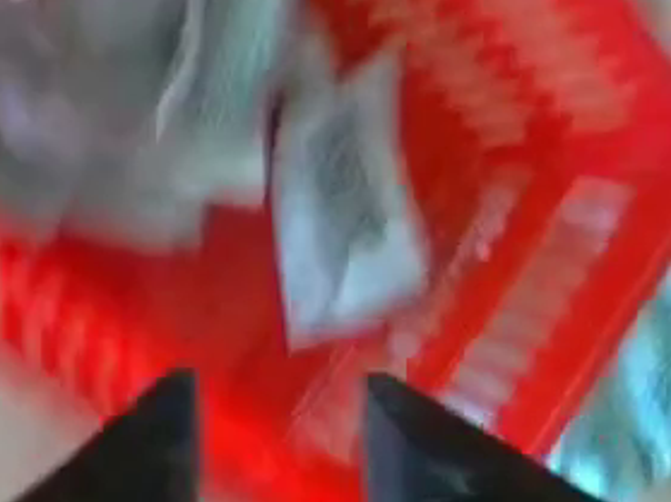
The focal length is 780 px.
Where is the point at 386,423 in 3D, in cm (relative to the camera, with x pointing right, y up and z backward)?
(0.6, -2.2, -10.1)

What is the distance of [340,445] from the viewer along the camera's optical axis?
0.594ft

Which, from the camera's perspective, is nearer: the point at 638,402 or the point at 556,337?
the point at 556,337

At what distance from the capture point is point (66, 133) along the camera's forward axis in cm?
14.1

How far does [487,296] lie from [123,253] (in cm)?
8.0

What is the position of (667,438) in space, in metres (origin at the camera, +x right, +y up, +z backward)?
(0.098, -0.057, -0.248)

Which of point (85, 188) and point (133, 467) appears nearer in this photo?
point (133, 467)

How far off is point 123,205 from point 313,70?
0.053 metres

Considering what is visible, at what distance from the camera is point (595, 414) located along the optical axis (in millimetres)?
229

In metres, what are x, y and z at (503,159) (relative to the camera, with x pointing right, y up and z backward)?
(0.039, 0.022, -0.195)

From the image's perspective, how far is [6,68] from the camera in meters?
0.134

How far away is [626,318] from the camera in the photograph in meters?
0.158

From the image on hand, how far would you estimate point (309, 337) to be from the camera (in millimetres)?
182

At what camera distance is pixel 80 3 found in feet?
0.460

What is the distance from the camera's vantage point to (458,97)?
185 millimetres

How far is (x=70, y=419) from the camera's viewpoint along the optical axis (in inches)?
6.25

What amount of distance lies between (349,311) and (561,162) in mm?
58

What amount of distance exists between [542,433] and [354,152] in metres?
0.074

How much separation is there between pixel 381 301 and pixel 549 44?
0.066 m

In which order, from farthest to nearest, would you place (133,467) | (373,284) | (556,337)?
(373,284), (556,337), (133,467)

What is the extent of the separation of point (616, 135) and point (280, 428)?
0.097m

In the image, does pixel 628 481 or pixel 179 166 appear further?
pixel 628 481

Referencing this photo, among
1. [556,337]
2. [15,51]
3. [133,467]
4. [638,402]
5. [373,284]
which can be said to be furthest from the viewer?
[638,402]
